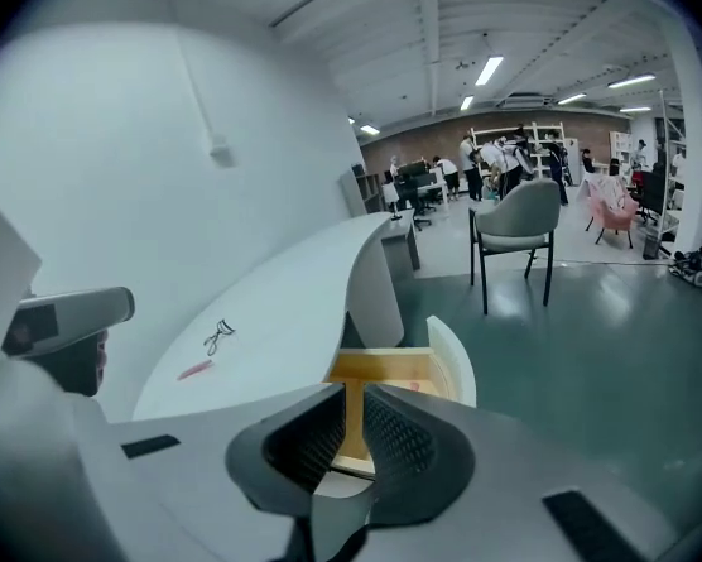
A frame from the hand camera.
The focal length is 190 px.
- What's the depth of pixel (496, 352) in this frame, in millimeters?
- About 840 millimeters
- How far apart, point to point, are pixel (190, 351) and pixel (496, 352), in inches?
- About 50.6 inches
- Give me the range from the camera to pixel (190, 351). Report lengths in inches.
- About 14.5 inches
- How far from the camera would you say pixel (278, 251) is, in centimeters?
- About 96.5 centimeters
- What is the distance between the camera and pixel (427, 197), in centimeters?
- About 433.4 centimeters
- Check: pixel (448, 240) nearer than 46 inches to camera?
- No
